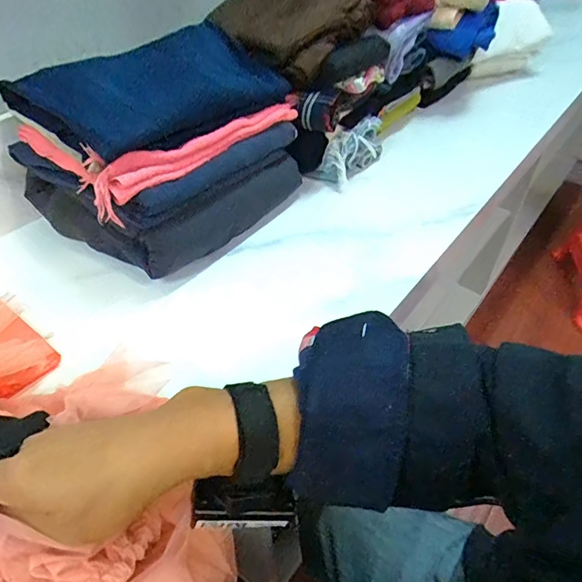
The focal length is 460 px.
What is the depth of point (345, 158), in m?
0.686
